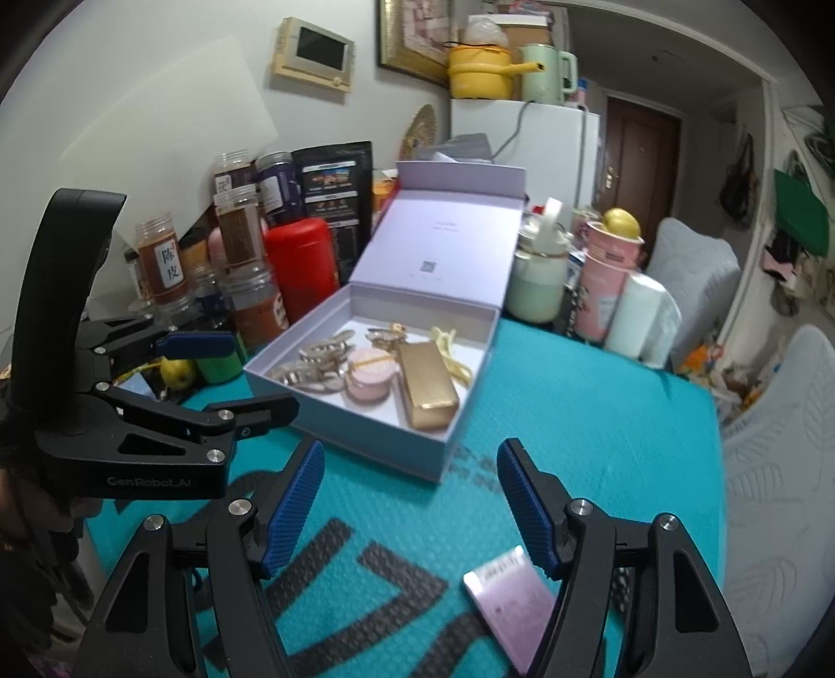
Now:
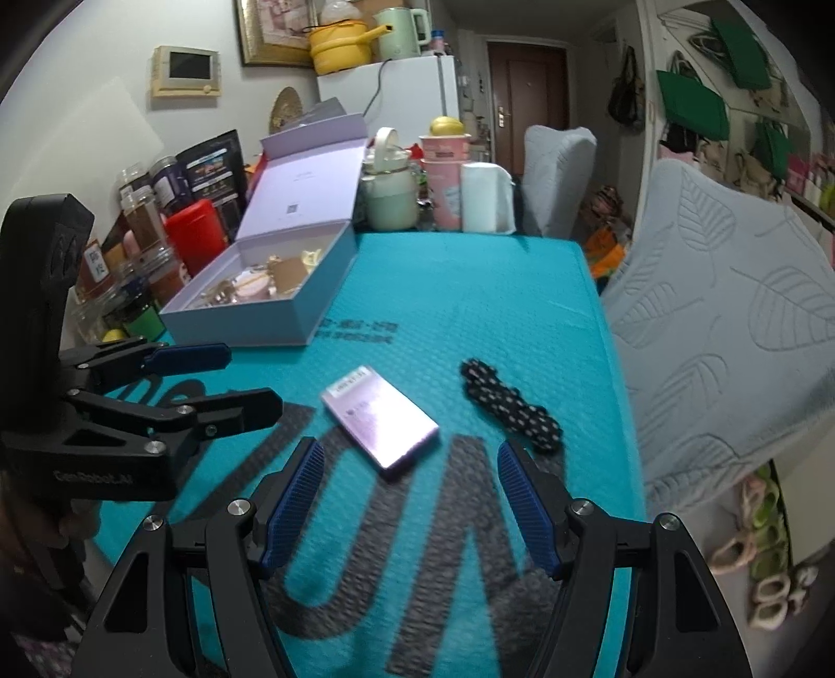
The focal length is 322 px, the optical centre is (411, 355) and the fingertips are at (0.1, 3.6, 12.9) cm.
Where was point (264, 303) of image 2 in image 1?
[406, 432]
